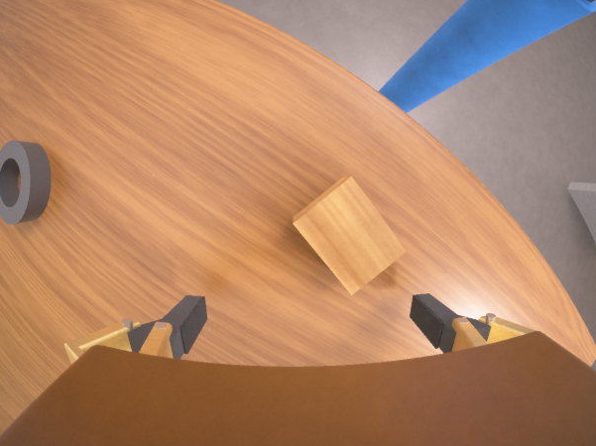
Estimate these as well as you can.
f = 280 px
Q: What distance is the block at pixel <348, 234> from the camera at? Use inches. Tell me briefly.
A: The block at pixel <348, 234> sits about 4.5 inches away.
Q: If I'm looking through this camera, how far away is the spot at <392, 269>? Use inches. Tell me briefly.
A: Estimated at 5.5 inches.
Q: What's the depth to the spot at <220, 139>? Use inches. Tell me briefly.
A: Roughly 5.1 inches.
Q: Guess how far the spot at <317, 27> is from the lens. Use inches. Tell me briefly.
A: The camera is 34.1 inches from the spot at <317, 27>.
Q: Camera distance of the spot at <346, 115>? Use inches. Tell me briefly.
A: 5.0 inches, roughly.
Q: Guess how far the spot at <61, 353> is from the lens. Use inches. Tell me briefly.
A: Around 5.7 inches.
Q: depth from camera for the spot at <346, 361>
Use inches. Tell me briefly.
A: 5.8 inches.
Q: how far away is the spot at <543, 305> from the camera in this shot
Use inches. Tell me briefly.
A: Somewhere near 5.8 inches.
